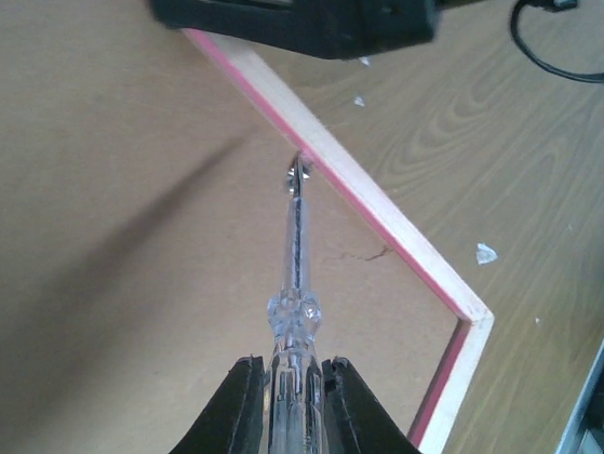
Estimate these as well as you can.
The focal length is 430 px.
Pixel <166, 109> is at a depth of 17cm.
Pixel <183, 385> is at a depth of 16cm.
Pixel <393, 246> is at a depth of 22cm.
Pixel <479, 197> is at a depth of 26cm.
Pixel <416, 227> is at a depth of 23cm.
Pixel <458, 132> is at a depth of 27cm.
